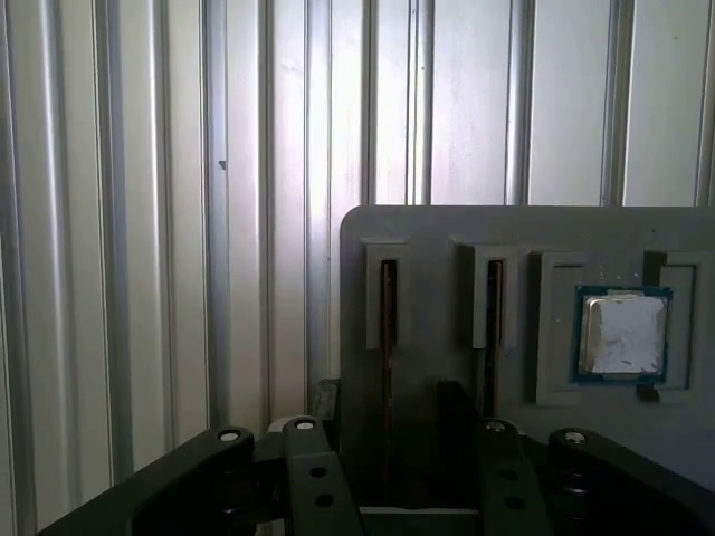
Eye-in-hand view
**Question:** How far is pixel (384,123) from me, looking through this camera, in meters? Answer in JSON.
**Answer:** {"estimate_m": 0.171}

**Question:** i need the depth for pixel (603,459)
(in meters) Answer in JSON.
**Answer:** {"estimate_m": 0.096}

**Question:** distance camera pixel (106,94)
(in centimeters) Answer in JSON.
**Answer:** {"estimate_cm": 16.8}

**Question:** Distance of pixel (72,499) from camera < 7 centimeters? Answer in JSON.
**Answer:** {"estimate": false}

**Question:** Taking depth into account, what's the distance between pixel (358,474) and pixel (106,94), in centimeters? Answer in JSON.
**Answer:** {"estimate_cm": 17.7}

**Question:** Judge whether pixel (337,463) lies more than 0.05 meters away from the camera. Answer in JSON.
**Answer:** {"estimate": true}

